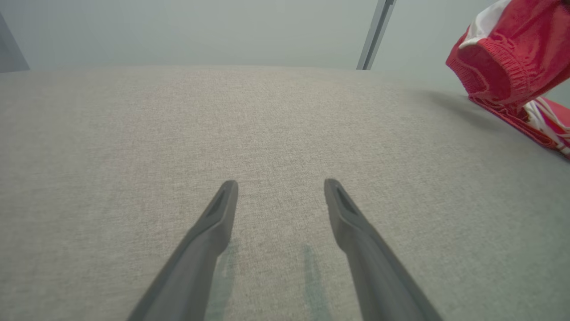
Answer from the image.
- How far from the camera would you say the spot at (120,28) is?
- Approximately 47.0 cm
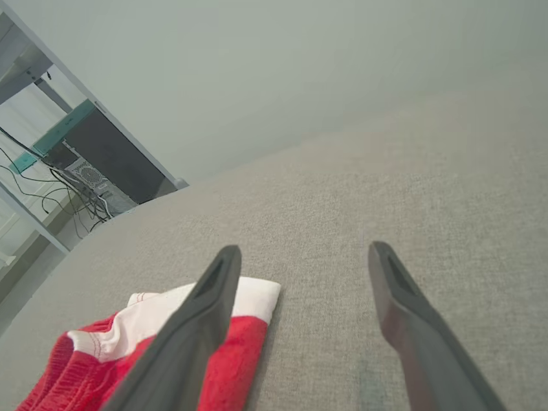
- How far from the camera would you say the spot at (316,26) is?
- Approximately 49.3 cm
